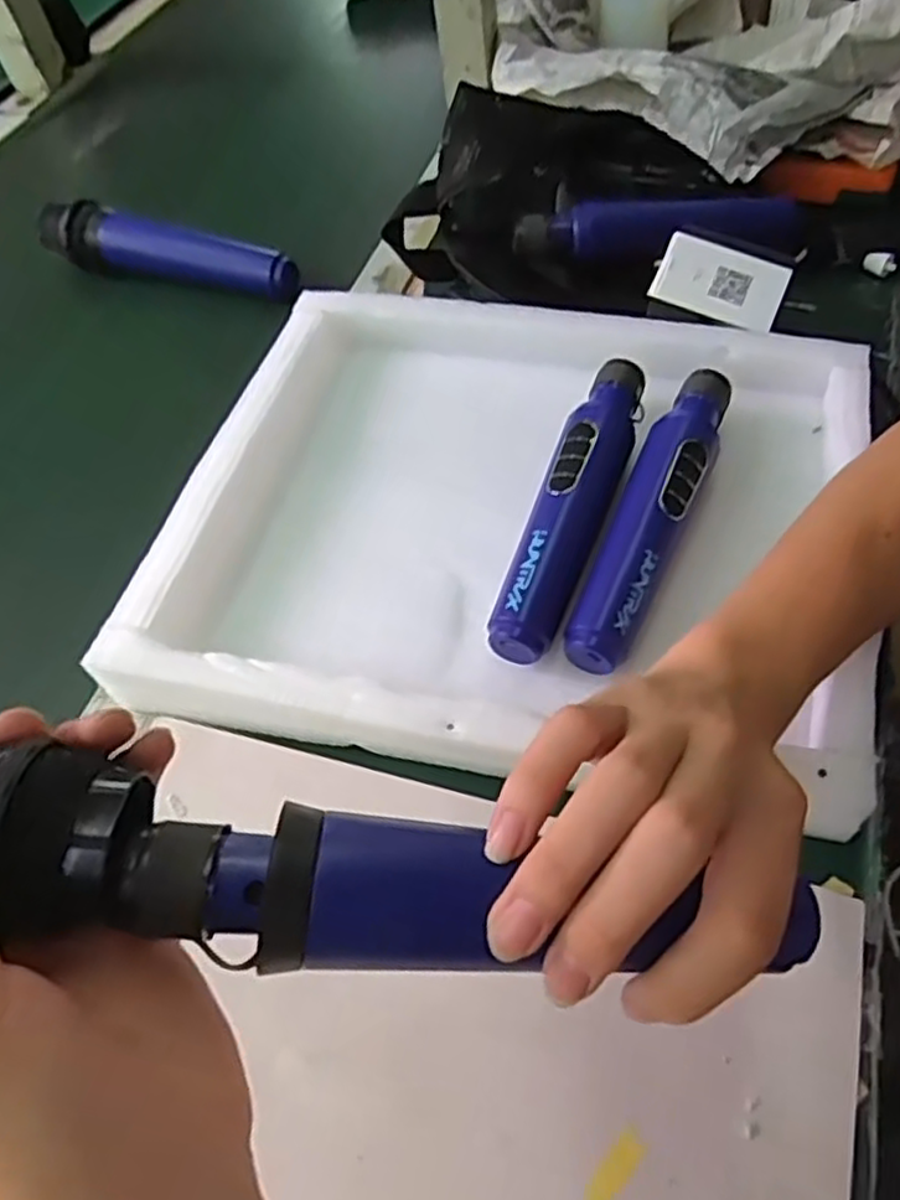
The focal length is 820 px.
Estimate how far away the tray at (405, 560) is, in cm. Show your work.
Edges: (84, 654), (874, 799)
Real span ≈ 42.8 cm
Span in the image = √((874 − 84)² + (799 − 654)²) = 803 px
Depth = focal length × real span / span in the image = 820 × 42.8 / 803 = 43.7 cm
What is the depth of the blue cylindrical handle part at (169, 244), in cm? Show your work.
Edges: (39, 221), (300, 291)
Real span ≈ 20.3 cm
Span in the image = √((300 − 39)² + (291 − 221)²) = 270 px
Depth = focal length × real span / span in the image = 820 × 20.3 / 270 = 61.7 cm
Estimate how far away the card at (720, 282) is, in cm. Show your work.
Edges: (659, 262), (781, 303)
Real span ≈ 8.1 cm
Span in the image = √((781 − 659)² + (303 − 262)²) = 129 px
Depth = focal length × real span / span in the image = 820 × 8.1 / 129 = 51.5 cm
